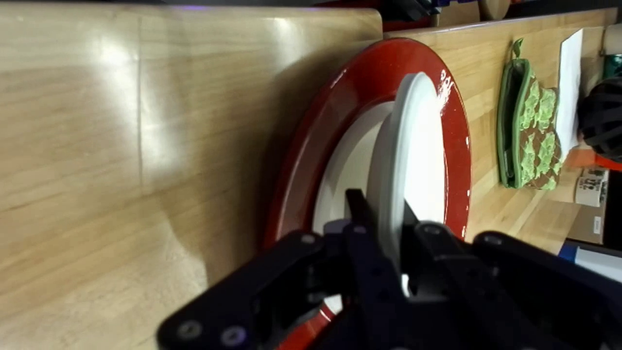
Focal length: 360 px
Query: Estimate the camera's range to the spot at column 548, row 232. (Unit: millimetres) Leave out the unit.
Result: 815
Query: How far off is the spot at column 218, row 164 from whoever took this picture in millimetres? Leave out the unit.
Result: 164
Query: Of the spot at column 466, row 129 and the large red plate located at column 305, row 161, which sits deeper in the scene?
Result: spot at column 466, row 129
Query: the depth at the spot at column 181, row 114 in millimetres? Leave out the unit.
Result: 149
